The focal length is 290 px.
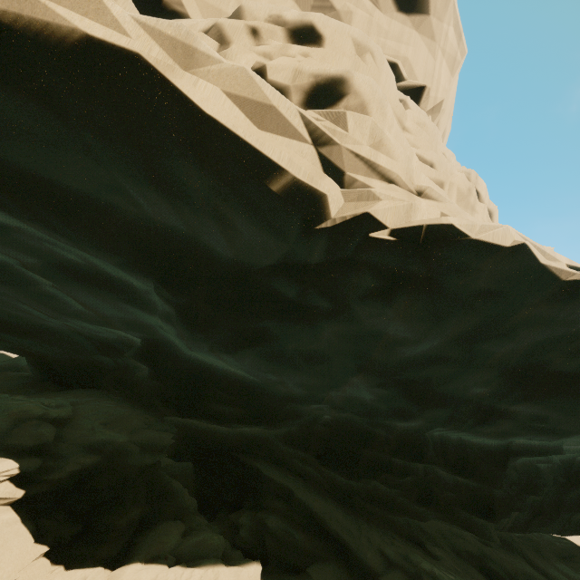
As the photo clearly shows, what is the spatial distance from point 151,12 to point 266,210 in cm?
1341

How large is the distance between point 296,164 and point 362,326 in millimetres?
3243

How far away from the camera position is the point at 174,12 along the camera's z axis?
39.2 feet

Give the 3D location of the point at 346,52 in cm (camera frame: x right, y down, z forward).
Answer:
(145, -608, 741)

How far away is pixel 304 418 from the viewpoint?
1052 centimetres

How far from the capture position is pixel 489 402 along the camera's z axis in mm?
7449

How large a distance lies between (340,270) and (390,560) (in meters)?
10.7

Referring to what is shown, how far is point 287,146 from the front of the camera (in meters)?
4.50

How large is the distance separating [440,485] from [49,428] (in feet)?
37.3

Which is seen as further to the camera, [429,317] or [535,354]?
[535,354]

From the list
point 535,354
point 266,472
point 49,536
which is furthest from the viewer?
point 266,472

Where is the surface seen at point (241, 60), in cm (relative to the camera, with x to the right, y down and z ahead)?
(-93, -439, 554)

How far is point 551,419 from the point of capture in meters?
7.15

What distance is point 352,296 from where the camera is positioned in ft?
16.9

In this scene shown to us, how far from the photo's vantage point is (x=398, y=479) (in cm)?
1014

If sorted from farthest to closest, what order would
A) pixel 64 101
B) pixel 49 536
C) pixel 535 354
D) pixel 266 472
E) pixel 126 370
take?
pixel 266 472
pixel 126 370
pixel 535 354
pixel 49 536
pixel 64 101

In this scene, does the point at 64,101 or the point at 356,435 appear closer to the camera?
the point at 64,101

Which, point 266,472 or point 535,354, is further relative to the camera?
point 266,472

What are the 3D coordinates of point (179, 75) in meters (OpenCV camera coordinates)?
(-1.28, -2.50, 3.38)

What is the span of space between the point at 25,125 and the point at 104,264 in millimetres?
2604

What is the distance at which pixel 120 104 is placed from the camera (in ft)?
11.0

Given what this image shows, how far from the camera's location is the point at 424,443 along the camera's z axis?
330 inches

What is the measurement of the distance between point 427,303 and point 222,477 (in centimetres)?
1265
